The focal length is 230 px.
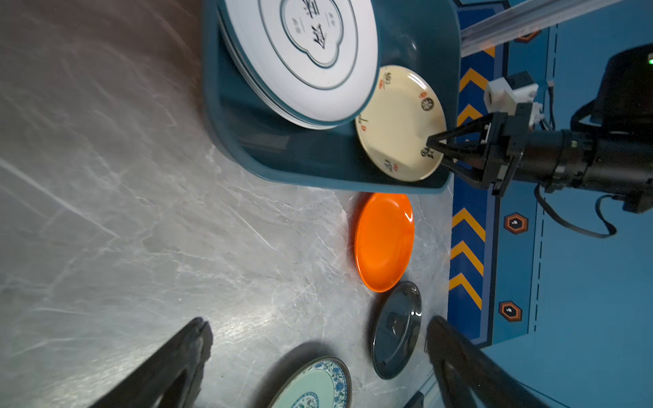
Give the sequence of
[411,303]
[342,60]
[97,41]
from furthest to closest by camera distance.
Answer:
[411,303]
[342,60]
[97,41]

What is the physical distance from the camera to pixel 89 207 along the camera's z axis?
15.1 centimetres

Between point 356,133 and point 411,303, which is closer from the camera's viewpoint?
point 356,133

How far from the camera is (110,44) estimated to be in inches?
6.00

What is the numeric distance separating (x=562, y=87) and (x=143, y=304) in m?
0.745

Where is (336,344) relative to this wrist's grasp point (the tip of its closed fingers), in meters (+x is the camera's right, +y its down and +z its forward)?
(0.026, 0.136, 0.221)

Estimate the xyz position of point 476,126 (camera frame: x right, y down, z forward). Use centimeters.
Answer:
(20.1, -8.7, 28.9)

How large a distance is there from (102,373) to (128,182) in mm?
127

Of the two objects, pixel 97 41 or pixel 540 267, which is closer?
pixel 97 41

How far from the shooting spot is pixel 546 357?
1.636ft

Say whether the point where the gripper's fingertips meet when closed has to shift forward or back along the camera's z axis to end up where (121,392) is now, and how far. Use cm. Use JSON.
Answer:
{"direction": "back", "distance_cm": 3.7}

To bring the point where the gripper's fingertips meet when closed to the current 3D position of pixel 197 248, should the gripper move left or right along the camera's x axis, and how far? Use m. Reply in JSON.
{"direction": "left", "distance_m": 0.102}

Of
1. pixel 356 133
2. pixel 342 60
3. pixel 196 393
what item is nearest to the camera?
pixel 196 393

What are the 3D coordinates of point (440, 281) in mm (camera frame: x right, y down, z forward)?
(282, 175, 528)

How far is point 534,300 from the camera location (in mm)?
507

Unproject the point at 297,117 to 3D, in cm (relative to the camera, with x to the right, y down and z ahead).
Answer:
(-1.8, -6.9, 20.2)

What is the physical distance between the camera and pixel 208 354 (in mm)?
96

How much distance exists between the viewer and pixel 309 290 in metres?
0.277

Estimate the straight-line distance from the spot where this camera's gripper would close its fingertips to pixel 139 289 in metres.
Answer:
0.154

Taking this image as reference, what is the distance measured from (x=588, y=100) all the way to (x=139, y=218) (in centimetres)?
72.7

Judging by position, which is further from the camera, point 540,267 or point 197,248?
point 540,267

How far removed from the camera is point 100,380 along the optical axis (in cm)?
16.0

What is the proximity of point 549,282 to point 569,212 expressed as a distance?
0.144 m

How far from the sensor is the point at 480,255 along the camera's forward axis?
0.581m

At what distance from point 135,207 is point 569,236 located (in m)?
0.713

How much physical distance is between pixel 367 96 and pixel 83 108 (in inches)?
9.38

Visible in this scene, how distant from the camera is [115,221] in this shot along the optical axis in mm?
160
